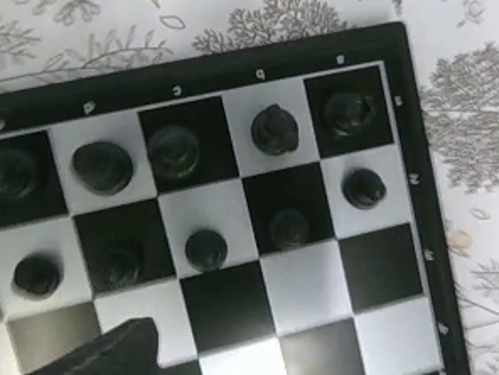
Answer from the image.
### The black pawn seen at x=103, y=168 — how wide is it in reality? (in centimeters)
2.0 cm.

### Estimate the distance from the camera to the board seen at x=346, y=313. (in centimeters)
26.5 cm.

